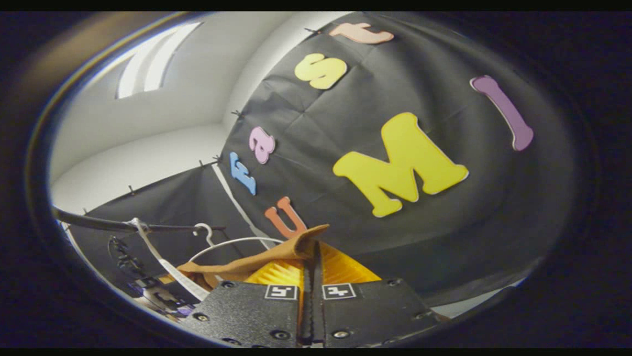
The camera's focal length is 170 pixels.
please estimate depth for the point at <298, 99>
I need it in centimetres.
53.7
Is the point at <444, 181> at less than 20cm from the camera? (yes/no)
no
How much is the distance from the point at <444, 181> to the point at <377, 248>? I need it in centimetres.
42.7
What's the depth to the point at <304, 277>? I need it in centimetres.
8.6
What's the z-distance of the point at <354, 120> from the camera? I need it in centimetres.
45.2
Of the two, the point at <377, 248> and the point at <429, 212>, which one is farther back?
point at <377, 248>
